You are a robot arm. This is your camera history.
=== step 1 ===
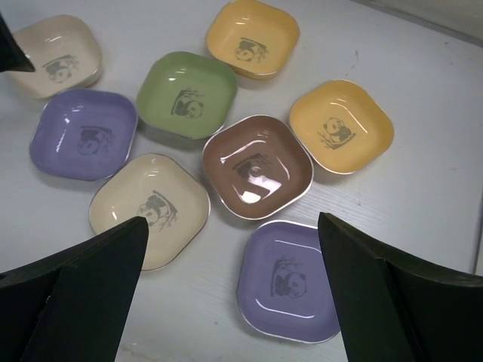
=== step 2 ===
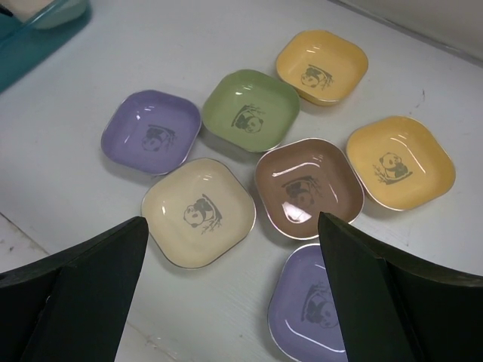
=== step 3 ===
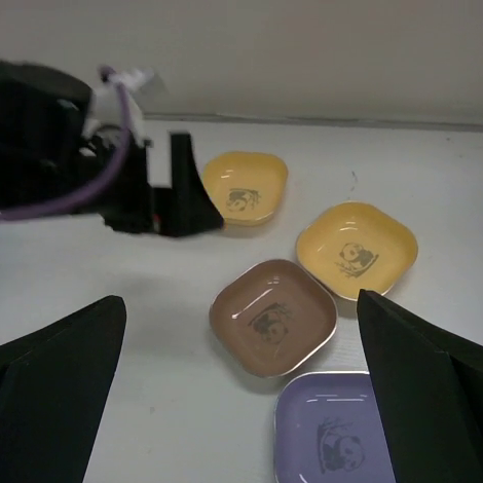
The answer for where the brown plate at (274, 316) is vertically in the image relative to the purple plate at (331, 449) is up.
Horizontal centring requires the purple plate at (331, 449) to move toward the left.
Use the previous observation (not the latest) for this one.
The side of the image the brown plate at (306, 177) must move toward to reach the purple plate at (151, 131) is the left.
